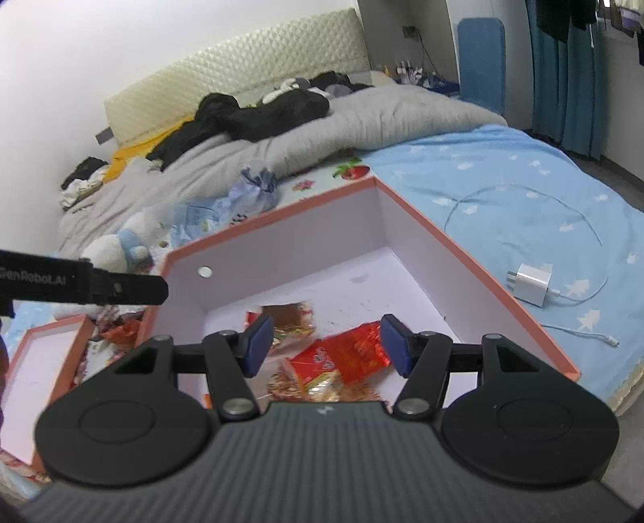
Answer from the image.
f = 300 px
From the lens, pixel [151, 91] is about 1.525 m away.
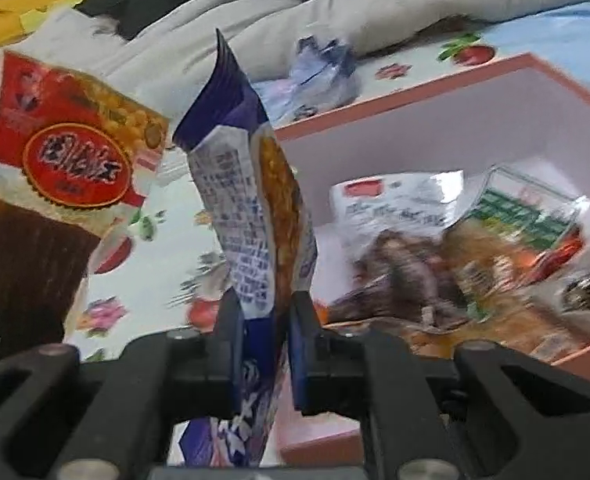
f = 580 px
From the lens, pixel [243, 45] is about 0.852 m away.
